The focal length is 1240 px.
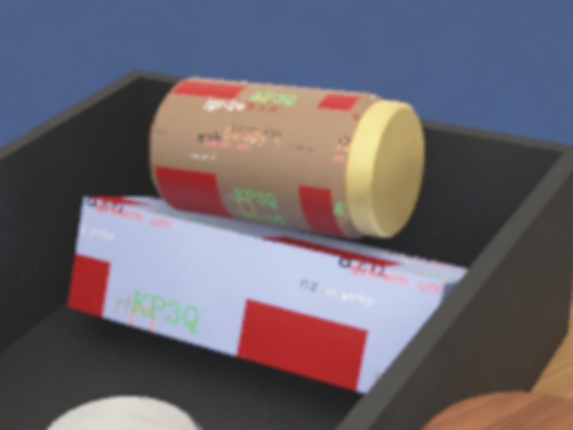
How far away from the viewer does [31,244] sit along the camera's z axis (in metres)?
0.738

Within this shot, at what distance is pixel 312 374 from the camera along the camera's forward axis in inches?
25.68

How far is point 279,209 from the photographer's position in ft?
2.192

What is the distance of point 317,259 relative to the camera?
2.133ft

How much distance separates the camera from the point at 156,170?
0.695 m

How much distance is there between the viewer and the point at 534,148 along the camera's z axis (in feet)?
2.281

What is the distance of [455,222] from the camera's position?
2.424 feet
